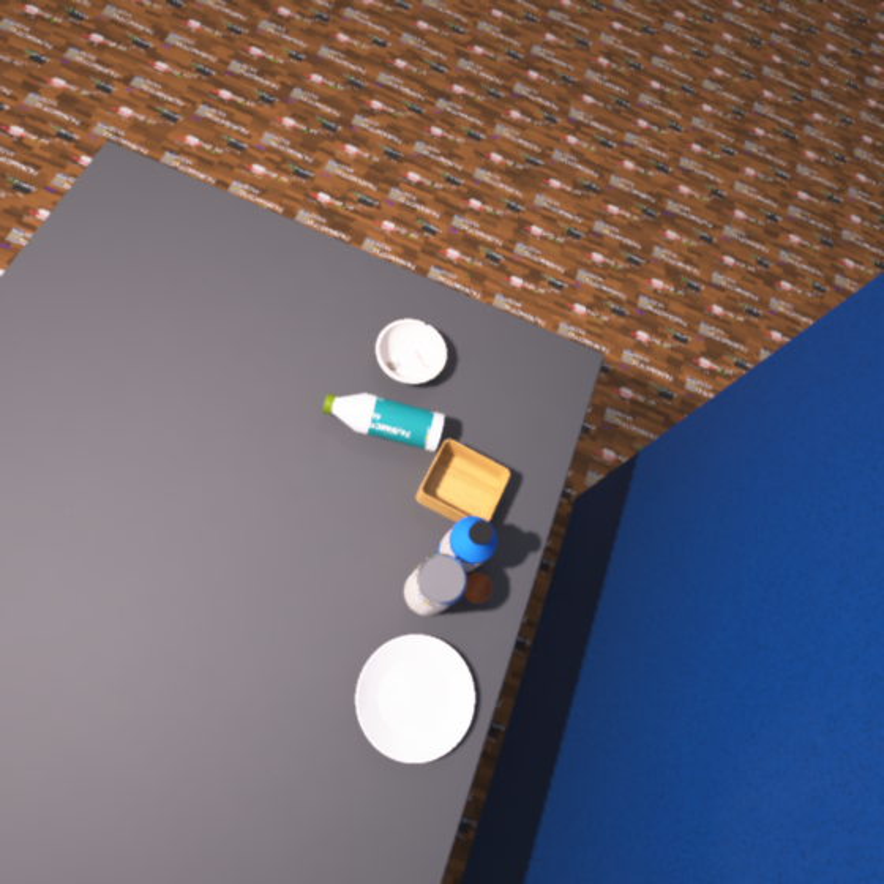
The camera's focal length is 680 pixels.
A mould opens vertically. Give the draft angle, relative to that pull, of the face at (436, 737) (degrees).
65
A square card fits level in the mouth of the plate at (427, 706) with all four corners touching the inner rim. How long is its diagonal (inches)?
6
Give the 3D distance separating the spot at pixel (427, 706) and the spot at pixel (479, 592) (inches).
7
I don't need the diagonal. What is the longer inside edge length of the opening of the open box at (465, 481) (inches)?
4
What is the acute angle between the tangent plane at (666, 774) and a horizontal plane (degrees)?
90
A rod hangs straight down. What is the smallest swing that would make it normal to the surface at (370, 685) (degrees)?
27
